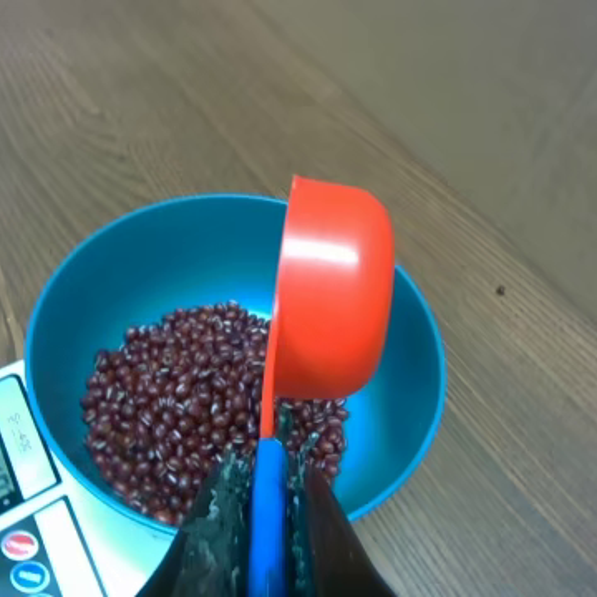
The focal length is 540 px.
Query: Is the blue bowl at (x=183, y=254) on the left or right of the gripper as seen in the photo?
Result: left
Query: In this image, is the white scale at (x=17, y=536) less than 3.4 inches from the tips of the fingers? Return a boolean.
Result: false
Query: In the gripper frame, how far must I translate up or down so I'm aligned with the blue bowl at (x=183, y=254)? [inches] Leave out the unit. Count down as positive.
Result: 1.1
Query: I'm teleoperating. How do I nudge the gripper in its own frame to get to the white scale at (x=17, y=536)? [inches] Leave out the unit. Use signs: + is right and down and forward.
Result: (-4.6, 4.8, 3.8)
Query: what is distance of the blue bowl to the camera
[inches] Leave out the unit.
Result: 11.2
